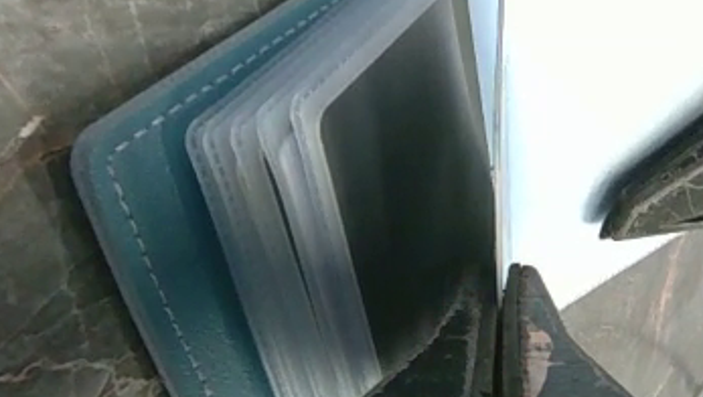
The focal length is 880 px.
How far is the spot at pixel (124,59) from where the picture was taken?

0.117 m

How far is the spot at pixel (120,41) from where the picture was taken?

0.116 m

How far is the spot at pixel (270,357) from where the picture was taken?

0.133 m

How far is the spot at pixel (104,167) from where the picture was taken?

0.111 m

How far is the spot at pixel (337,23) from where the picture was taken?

0.134 m

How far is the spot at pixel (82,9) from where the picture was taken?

0.111 m

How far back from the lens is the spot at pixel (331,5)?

0.139 m

